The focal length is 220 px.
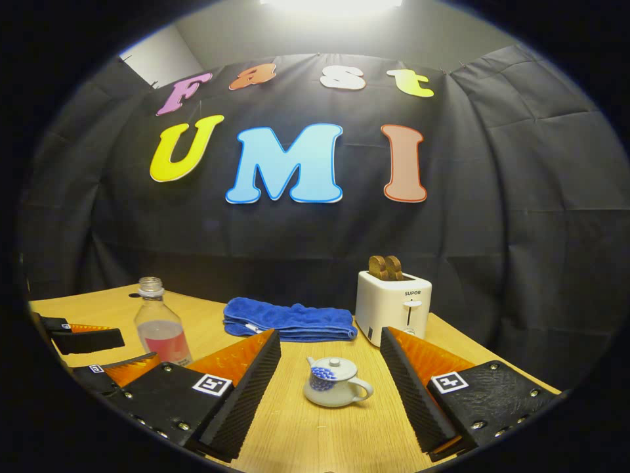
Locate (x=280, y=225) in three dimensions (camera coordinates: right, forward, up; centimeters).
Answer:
(-9.8, 58.9, 3.7)

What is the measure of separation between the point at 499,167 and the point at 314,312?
0.782 m

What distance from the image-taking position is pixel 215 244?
0.597 m

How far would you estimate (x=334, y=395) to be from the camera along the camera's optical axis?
19.0 centimetres

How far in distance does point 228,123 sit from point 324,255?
2.101 ft

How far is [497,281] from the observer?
1.408ft

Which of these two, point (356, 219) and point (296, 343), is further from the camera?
point (356, 219)

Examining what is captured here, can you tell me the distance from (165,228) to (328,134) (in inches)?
26.03

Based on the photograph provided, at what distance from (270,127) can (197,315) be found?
698 millimetres

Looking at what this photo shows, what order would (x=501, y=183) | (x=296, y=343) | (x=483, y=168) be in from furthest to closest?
1. (x=483, y=168)
2. (x=501, y=183)
3. (x=296, y=343)

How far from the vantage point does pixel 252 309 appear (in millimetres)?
503

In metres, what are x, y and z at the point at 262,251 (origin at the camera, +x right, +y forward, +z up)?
(-0.151, 0.591, -0.050)

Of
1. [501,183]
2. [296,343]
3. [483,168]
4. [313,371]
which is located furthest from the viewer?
[483,168]

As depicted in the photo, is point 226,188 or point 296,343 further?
point 226,188

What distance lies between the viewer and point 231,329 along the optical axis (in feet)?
1.360

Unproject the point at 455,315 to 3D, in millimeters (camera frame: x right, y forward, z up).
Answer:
(450, 526, -290)

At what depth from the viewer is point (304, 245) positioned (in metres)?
0.591

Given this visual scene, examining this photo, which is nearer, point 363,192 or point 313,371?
point 313,371

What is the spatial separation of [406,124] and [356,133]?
21.4cm

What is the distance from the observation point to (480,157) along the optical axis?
20.57 inches

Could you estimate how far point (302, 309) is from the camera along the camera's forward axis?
53.8 cm

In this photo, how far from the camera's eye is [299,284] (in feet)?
1.949

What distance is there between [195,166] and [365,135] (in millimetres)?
591
